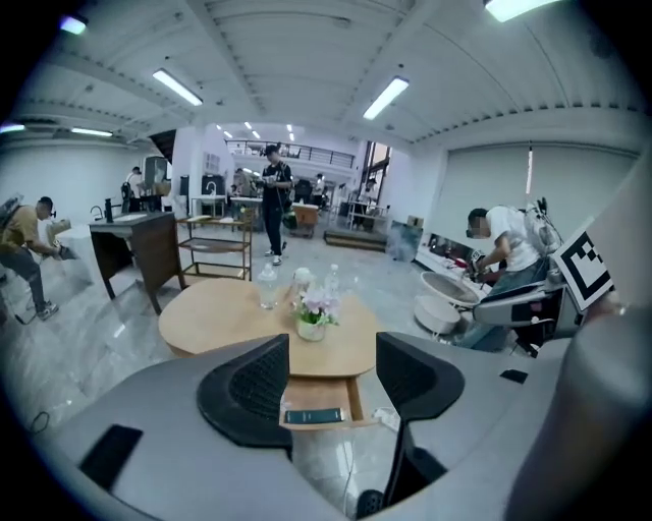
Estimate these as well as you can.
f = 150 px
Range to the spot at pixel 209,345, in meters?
0.415 m.
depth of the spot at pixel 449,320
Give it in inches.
43.8 in.
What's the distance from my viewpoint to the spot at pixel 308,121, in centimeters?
266.9 cm.
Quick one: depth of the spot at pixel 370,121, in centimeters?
246.0 cm.
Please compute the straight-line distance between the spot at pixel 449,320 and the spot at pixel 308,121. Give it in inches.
162.0 in.
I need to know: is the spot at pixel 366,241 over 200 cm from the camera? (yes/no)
Yes.
